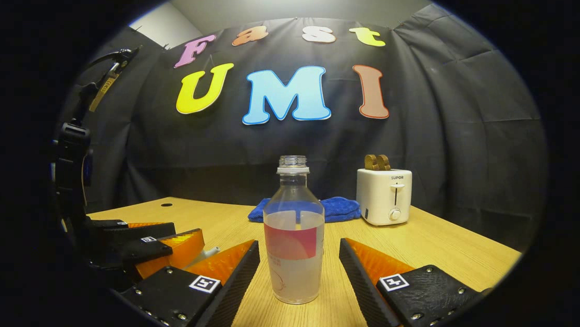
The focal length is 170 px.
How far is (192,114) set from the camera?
724mm

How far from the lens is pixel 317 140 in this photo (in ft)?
2.070

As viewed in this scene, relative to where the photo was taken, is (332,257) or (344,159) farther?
(344,159)

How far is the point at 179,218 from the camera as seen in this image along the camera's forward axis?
1.431 ft

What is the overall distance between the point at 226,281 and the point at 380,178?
38.5 cm

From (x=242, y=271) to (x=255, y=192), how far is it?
0.595 meters

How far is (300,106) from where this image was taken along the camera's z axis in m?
0.641

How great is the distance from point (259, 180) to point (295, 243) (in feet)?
1.824

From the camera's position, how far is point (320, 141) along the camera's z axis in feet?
2.065

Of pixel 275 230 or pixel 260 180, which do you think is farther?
pixel 260 180

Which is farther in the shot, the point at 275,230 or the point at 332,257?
the point at 332,257

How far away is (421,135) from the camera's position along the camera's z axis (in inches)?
20.85

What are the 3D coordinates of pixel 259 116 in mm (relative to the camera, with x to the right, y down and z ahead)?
(-131, -227, 665)

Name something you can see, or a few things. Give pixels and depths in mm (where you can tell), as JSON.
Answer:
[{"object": "white toaster", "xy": [383, 195], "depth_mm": 344}, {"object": "water bottle", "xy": [294, 234]}, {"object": "blue towel", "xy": [328, 208]}]

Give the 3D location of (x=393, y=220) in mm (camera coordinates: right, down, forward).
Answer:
(255, 157, 328)

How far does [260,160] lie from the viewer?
0.666 m

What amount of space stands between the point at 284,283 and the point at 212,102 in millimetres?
844

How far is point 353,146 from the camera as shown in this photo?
0.609 m
